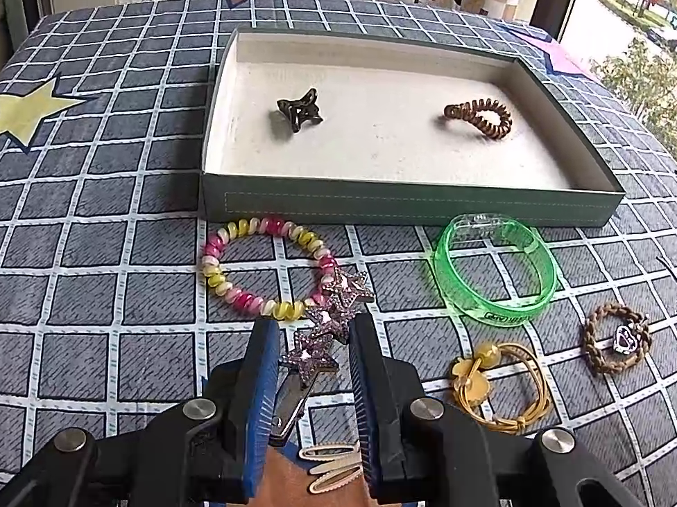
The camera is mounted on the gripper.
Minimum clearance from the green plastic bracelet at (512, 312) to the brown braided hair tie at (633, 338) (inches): 1in
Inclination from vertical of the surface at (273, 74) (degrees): 88°
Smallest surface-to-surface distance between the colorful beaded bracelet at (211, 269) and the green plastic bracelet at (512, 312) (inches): 2in
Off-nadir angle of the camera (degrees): 39°
